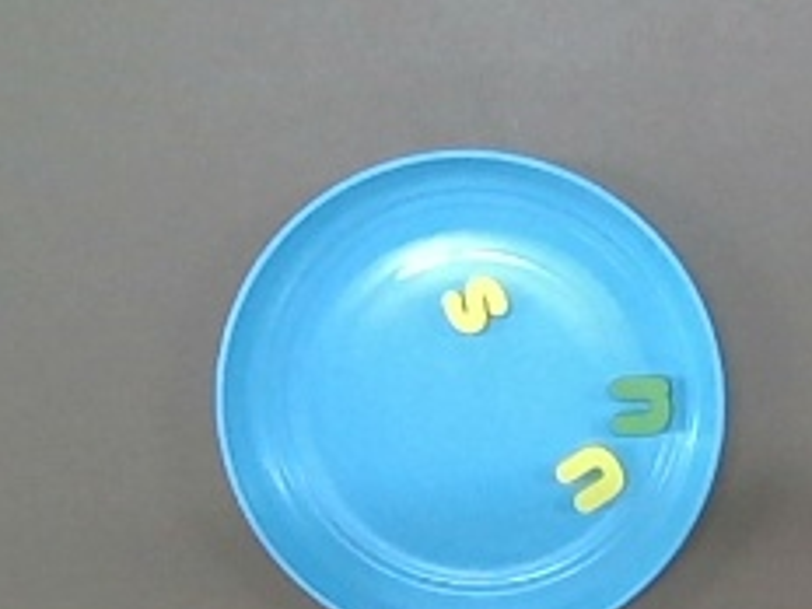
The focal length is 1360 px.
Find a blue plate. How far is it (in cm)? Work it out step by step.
Location: (474, 379)
Edge pixels: (218, 402), (722, 402)
Span in pixels = 722 - 218 = 504 px
Real span ≈ 19.6 cm
Distance = focal length * real span / span in pixels = 1360 * 19.6 / 504 = 52.9 cm
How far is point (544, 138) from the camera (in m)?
0.538
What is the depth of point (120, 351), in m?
0.549
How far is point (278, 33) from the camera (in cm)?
53.2
